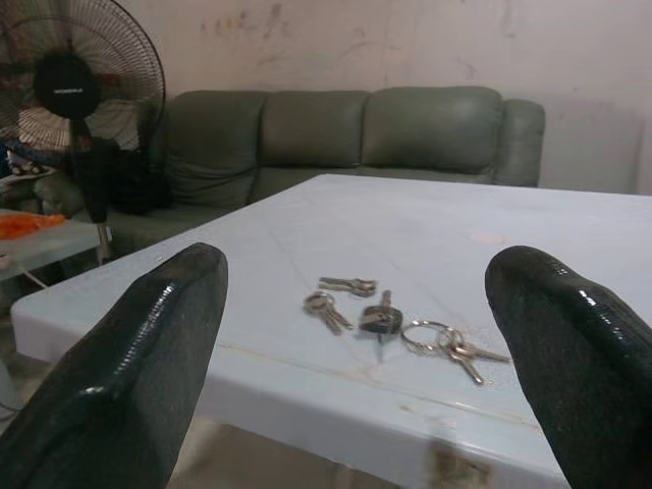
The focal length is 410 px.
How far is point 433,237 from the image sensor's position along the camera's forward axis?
1.785ft

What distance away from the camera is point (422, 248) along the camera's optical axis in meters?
0.50

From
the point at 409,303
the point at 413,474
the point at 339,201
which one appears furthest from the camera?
the point at 339,201

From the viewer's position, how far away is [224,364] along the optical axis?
28.7 centimetres

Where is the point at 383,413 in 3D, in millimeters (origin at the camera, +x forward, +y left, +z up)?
(247, -35, -103)

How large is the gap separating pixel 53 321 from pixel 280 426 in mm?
216

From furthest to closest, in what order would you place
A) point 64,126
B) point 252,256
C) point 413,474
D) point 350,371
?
point 64,126, point 252,256, point 350,371, point 413,474

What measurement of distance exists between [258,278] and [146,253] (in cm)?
16.0

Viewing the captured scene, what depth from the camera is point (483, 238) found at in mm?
540

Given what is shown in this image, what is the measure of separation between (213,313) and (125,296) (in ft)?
0.08

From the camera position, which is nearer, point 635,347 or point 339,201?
point 635,347

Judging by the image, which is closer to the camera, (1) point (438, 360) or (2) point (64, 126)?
(1) point (438, 360)

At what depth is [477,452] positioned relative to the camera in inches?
8.68

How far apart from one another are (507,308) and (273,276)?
34.2cm

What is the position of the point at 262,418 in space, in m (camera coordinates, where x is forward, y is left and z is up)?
(0.259, 0.040, -0.111)

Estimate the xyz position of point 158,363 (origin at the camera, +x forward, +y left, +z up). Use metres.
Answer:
(0.063, 0.025, -0.019)

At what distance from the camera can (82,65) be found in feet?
2.92

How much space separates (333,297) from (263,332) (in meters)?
0.08

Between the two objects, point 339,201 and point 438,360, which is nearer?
point 438,360

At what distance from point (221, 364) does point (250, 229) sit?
12.21 inches

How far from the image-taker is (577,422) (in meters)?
0.07

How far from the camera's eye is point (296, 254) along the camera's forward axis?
48.4 centimetres

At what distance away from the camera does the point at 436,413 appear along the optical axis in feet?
0.81
